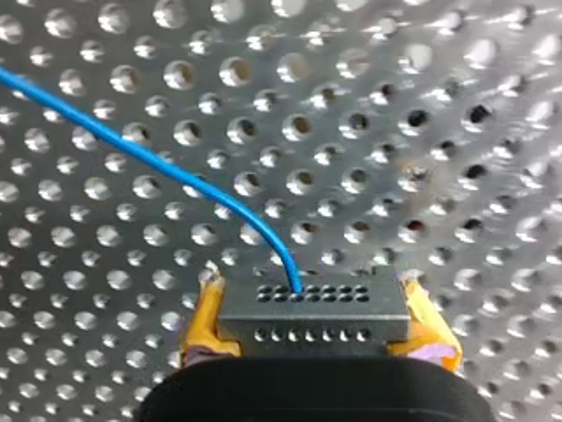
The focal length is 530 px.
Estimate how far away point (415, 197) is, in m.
0.19
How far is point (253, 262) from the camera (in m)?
0.21
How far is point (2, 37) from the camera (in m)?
0.19
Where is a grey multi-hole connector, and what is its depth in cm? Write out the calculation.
Pixel: (339, 320)
Opposite edges: (220, 315), (406, 311)
Apparent size = √((406 - 220)² + (315 - 311)²) = 186 px
Actual size ≈ 4.0 cm
Depth = focal length × actual size / apparent size = 530 × 4.0 / 186 = 11.4 cm
